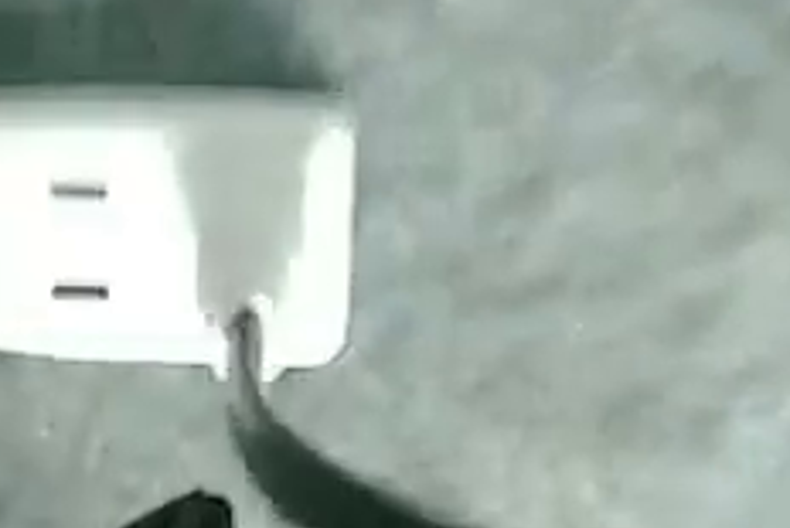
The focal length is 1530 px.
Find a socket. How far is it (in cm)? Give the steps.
Location: (127, 236)
Edges: (109, 358), (118, 86)
Apparent size = √((118 − 109)² + (358 − 86)²) = 272 px
True size ≈ 3.1 cm
Depth = focal length × true size / apparent size = 1530 × 3.1 / 272 = 17.4 cm
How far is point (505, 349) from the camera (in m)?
0.198
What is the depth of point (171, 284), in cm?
17.2
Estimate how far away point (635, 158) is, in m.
0.191
